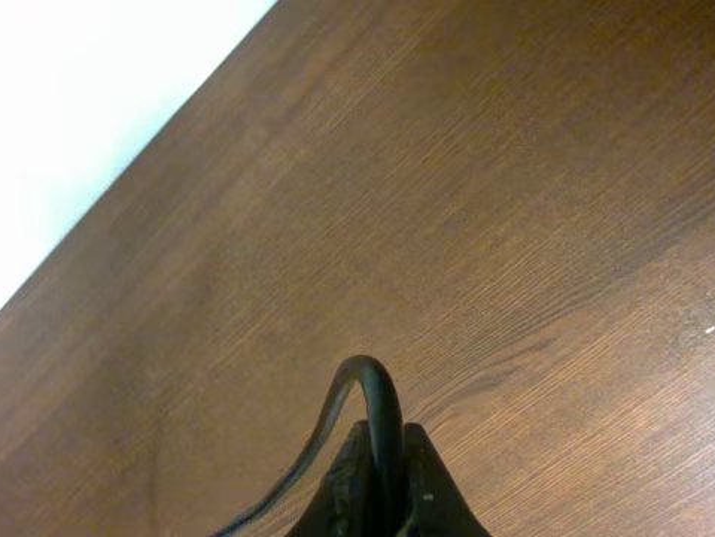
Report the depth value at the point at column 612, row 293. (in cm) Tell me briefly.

Close to 36.4 cm.

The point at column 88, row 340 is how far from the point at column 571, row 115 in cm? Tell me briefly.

I'd say 54.5 cm.

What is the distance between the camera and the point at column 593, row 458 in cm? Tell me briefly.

36.1 cm.

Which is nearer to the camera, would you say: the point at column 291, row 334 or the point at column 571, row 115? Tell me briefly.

It's the point at column 571, row 115.

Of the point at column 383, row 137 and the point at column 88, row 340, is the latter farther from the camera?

Yes.

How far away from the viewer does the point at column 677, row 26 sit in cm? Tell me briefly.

Around 35.9 cm.

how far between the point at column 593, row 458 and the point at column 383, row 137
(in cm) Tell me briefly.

~32.2 cm

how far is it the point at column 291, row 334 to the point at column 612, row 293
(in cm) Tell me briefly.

Around 28.4 cm.

